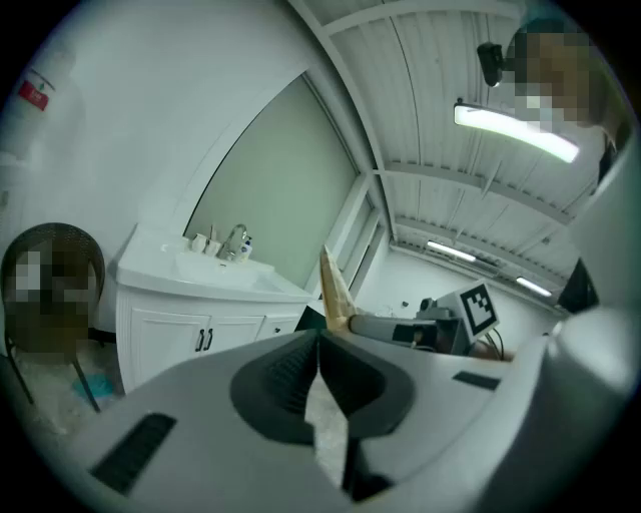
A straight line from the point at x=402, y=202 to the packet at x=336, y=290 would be 334 cm long.
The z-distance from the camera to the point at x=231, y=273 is 87 cm.
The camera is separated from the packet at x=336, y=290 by 19 cm.
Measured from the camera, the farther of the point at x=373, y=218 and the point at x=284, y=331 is the point at x=373, y=218.
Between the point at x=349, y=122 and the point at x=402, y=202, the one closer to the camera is the point at x=349, y=122.
